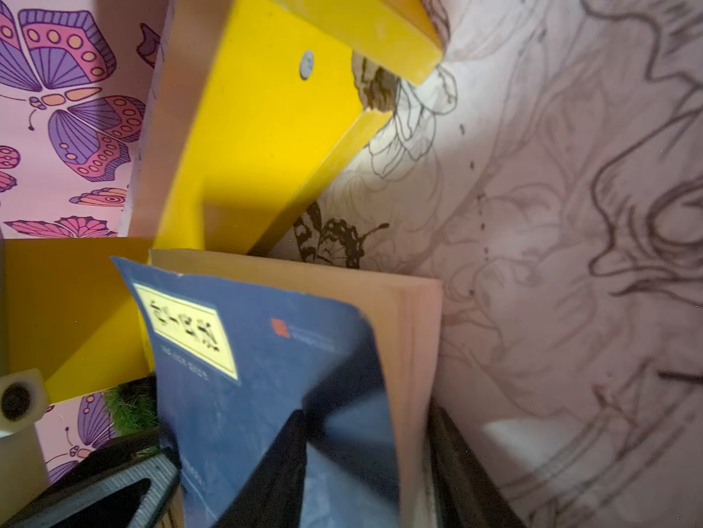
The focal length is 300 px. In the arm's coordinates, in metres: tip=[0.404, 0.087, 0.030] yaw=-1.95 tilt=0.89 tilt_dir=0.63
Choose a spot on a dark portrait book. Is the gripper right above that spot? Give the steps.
Dark portrait book: pixel (299, 345)
Where the gripper would land: (362, 427)
Offset right in the picture ≈ -0.011 m
Offset up in the picture ≈ 0.026 m
Picture right, in the arm's axes = (cos(yaw), sin(yaw)) = (cos(-1.95), sin(-1.95)) = (-0.370, -0.929)
Picture up, in the arm's axes = (-sin(yaw), cos(yaw)) = (0.929, -0.370)
Move = offset right · picture right + offset up · picture up = -0.011 · (-0.370, -0.929) + 0.026 · (0.929, -0.370) = (0.028, 0.001) m
Target = tip + move = (0.404, 0.087) + (0.028, 0.001) = (0.432, 0.088) m
Length of the move = √(0.028² + 0.001²) = 0.028 m
Lined up (within 0.02 m)? 0.028 ≥ 0.02, so no
